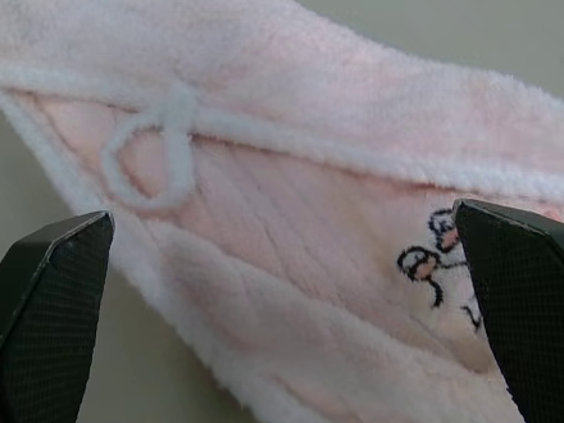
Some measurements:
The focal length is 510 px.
What's the range from the camera to point column 355, row 63? Answer in a sentence.
Answer:
I'd estimate 186 millimetres.
What's nearer the camera in this picture, point column 49, row 122 or point column 369, row 382? Tell me briefly.
Answer:
Looks like point column 369, row 382.
Please tell me the depth of point column 315, row 364 as seen from the camera. Tell me briefly.
Answer:
Looks like 131 millimetres.
